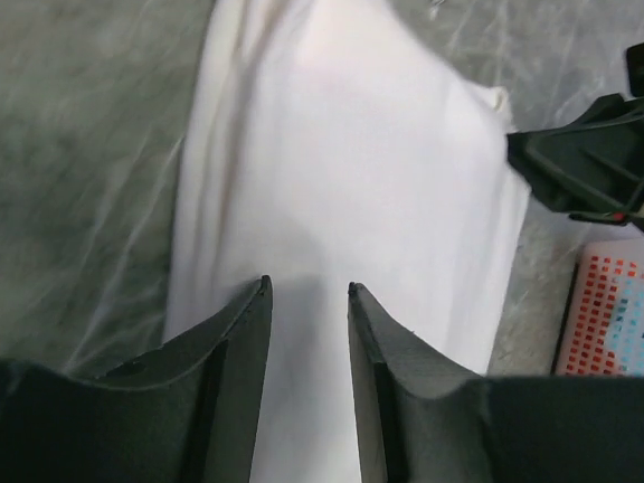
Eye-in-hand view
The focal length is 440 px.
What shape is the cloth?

Long and roughly rectangular

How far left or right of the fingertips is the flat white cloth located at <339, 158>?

1.1 cm right

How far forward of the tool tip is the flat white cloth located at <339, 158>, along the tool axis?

Roughly 5.6 cm

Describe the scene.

A white cloth lies on a dark, slightly shiny surface, with black gripper fingers in front of it. Another black gripper reaches in from the right and touches the cloth's edge. Part of a reddish object with many small holes shows at the lower right.

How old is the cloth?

The photo can't show how old the cloth is.

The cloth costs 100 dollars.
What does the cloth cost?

100 dollars

